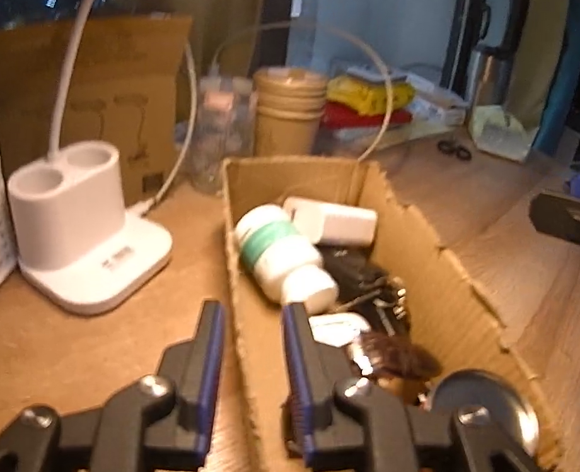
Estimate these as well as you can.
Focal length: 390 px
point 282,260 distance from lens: 0.237 metres.
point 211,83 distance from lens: 0.349 metres.
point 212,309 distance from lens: 0.112 metres.
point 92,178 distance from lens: 0.235 metres.
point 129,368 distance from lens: 0.199 metres.
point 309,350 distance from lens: 0.093 metres.
